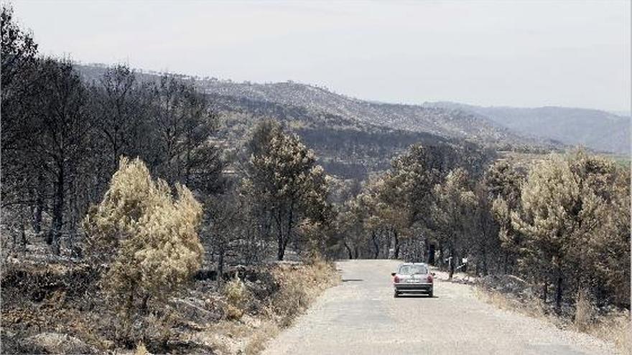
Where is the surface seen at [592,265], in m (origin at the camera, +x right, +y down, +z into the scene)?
(17.68, 5.64, 46.19)

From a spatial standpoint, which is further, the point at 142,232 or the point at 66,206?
the point at 66,206

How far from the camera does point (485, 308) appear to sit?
31266 millimetres

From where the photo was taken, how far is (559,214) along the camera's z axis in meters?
39.0

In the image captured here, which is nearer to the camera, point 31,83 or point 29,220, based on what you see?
point 31,83

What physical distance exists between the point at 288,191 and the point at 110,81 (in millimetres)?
16150

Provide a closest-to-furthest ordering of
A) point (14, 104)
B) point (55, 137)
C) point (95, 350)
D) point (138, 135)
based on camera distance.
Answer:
1. point (95, 350)
2. point (14, 104)
3. point (55, 137)
4. point (138, 135)

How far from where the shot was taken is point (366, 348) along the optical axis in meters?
19.4

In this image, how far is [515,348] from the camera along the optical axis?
62.8ft

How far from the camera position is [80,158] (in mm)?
42781

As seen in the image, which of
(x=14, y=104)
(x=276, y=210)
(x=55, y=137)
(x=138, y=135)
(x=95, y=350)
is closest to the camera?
(x=95, y=350)

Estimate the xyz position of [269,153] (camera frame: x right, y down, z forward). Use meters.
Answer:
(-3.61, -1.90, 56.44)

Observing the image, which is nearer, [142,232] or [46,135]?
[142,232]

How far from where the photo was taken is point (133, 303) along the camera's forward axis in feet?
62.8

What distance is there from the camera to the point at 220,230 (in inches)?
1448

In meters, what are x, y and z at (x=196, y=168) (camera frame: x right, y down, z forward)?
(-8.98, -0.65, 54.31)

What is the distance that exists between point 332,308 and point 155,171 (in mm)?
20960

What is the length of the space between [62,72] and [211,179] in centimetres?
1554

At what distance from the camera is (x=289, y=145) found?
5656cm

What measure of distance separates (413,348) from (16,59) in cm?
1556

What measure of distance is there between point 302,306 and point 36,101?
652 inches

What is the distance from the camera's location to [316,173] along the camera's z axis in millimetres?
63844

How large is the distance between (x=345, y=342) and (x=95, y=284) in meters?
7.19
